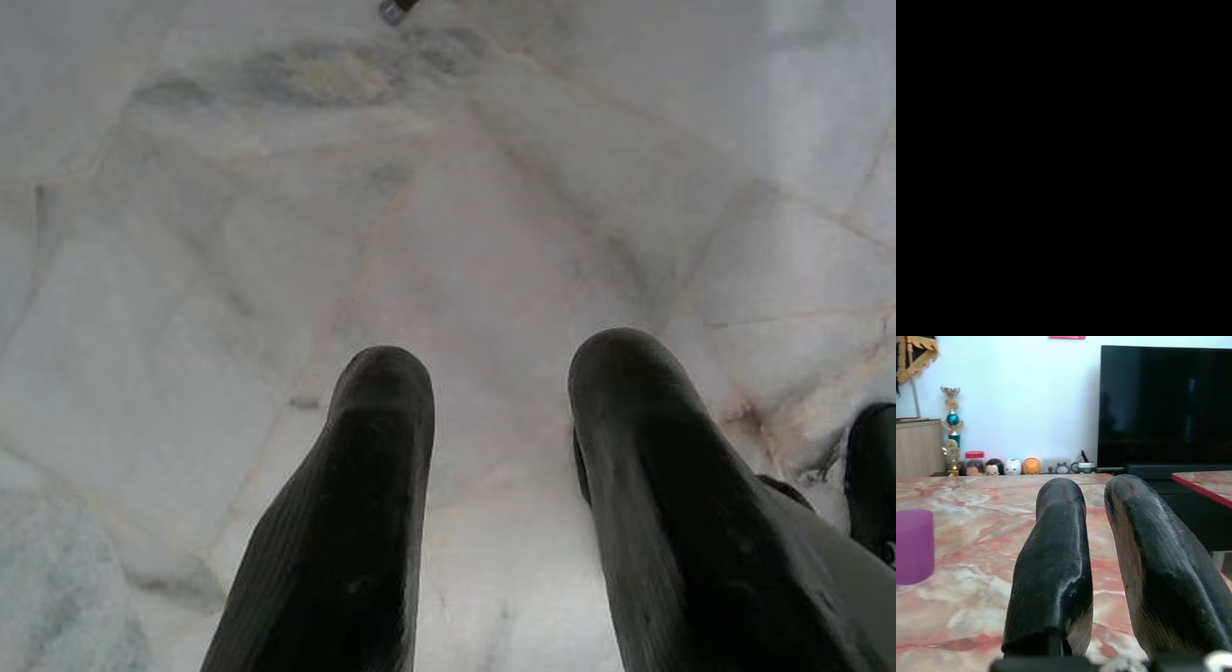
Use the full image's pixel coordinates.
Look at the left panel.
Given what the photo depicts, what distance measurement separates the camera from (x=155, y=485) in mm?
674

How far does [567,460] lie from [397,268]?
263 mm

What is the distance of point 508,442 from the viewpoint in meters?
0.638

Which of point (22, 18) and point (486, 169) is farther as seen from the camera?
point (22, 18)

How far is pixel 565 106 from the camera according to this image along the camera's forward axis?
25.52 inches

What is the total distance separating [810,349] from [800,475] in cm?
12.7

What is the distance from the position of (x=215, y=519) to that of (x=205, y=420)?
0.104 m

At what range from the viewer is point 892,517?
0.571 metres

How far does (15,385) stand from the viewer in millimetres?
694

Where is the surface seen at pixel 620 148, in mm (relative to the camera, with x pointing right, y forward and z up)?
(177, 641, 192)

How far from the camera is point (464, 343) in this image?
649 millimetres

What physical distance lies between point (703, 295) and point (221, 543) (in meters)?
0.564

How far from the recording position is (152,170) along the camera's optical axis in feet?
2.267

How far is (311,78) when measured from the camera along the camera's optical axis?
67.5 centimetres

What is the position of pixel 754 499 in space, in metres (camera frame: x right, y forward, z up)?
(0.033, 0.066, -0.018)

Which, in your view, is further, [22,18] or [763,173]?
[22,18]

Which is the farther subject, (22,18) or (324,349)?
(22,18)
